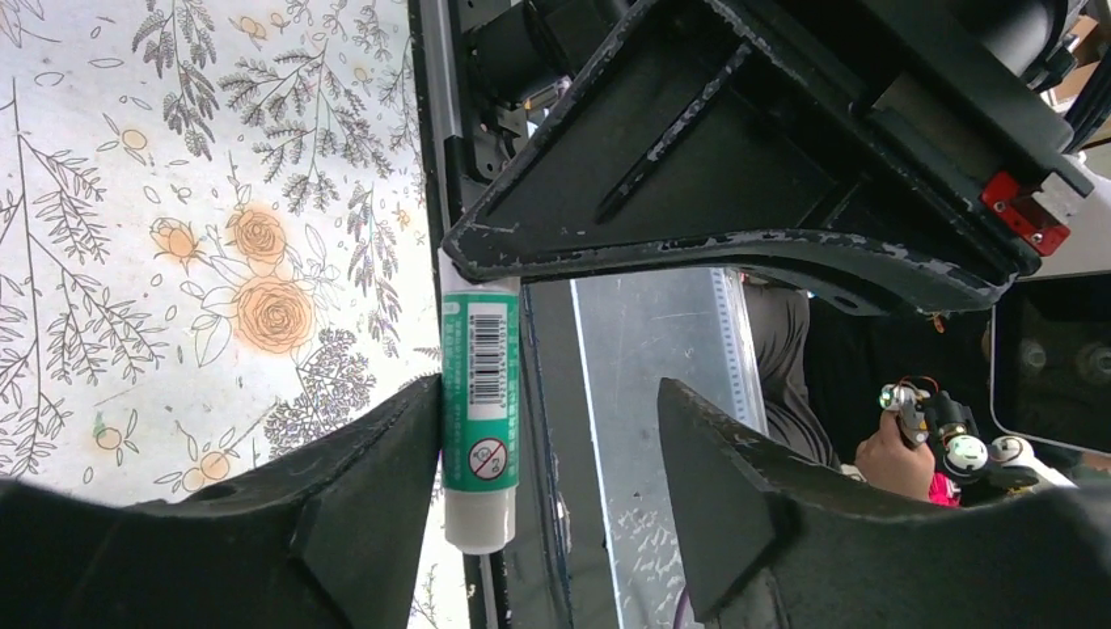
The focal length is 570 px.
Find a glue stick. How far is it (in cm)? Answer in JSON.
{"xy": [480, 337], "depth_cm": 13.4}
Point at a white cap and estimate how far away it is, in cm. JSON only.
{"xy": [480, 511], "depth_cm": 13.4}
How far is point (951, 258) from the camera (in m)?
0.12
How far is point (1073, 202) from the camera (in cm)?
11.0
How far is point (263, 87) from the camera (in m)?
0.31
